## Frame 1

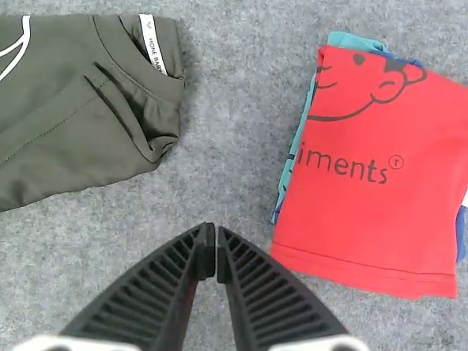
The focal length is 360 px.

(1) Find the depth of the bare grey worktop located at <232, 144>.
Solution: ~12.0 inches
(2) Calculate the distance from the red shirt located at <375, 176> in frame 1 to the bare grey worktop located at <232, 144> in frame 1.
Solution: ~4.6 inches
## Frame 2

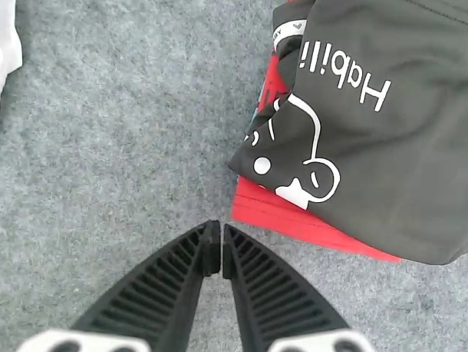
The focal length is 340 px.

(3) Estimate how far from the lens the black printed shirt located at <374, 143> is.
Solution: ~8.3 inches
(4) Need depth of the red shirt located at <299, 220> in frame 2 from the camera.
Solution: ~8.7 inches
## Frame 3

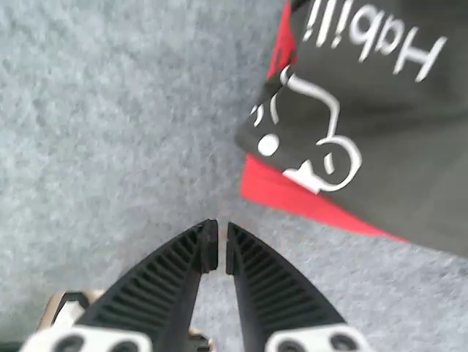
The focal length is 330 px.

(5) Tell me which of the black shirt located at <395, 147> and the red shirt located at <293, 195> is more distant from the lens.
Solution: The red shirt
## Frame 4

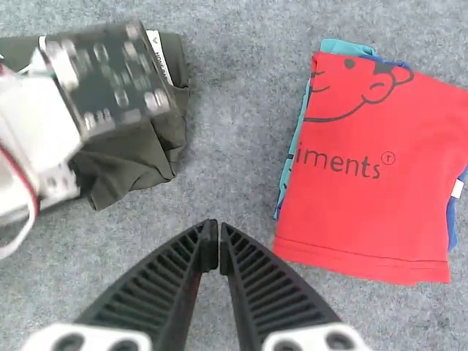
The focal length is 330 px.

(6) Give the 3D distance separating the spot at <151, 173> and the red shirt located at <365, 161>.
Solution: ~7.1 inches
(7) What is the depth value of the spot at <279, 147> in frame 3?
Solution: ~7.1 inches
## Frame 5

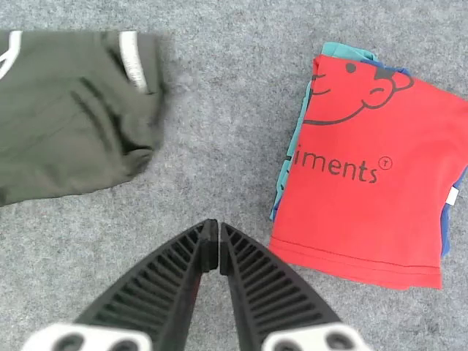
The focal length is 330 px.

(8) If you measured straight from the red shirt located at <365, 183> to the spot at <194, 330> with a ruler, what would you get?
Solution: ~7.6 inches
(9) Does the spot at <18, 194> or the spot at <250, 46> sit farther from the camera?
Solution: The spot at <250, 46>
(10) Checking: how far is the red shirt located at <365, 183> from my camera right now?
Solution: ~10.8 inches
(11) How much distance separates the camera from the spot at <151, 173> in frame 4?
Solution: ~11.1 inches
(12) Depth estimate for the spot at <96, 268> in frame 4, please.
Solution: ~11.0 inches
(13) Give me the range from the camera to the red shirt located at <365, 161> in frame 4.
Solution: ~10.7 inches
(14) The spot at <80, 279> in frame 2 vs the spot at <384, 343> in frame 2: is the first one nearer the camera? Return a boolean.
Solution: True
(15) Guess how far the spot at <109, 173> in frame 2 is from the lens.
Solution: ~9.4 inches
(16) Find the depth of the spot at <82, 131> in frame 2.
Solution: ~9.2 inches
